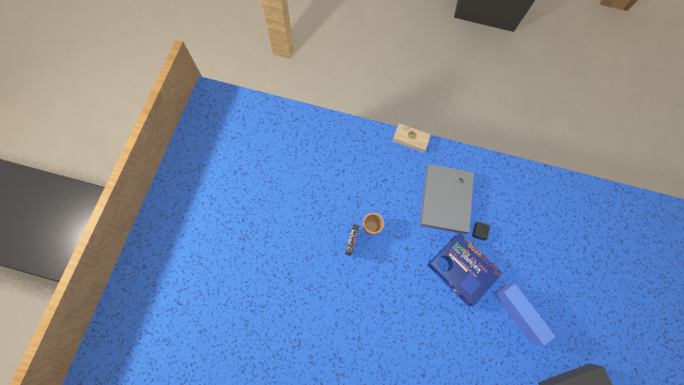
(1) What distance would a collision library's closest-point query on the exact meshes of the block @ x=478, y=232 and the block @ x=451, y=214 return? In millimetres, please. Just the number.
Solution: 17
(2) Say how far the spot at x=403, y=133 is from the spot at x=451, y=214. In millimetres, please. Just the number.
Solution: 272
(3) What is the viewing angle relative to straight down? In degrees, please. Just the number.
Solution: 17
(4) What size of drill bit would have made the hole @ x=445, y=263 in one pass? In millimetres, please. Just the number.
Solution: 42
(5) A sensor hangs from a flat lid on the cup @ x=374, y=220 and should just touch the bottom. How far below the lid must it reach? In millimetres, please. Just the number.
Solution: 43
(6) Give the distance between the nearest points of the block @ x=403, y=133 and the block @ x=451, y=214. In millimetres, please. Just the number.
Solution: 47
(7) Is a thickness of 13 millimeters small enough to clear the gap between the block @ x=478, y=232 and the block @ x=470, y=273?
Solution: Yes
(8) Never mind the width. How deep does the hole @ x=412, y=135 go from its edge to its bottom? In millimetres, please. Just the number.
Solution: 18
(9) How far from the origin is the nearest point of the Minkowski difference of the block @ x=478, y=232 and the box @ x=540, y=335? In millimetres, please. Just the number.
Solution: 124
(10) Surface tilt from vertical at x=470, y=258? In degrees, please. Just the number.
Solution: 90
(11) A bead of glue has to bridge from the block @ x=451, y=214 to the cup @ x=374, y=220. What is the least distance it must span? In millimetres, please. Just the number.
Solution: 105
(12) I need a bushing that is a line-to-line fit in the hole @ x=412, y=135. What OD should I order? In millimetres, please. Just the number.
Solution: 26
